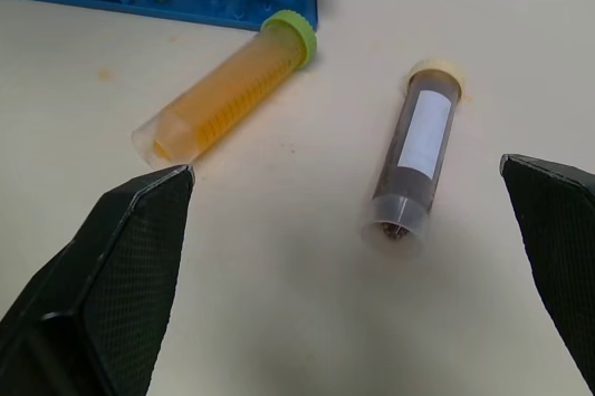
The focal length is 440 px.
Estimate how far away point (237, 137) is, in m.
0.236
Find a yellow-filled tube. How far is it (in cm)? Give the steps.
Pixel: (213, 106)
Opposite edges: (211, 73), (246, 114)
Size in the image = √((246 − 211)² + (114 − 73)²) = 54 px
Actual size ≈ 2.8 cm
Distance from the camera = focal length × actual size ÷ size in the image = 440 × 2.8 ÷ 54 = 22.8 cm
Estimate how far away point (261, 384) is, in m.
0.157
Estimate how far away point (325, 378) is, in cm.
16.2
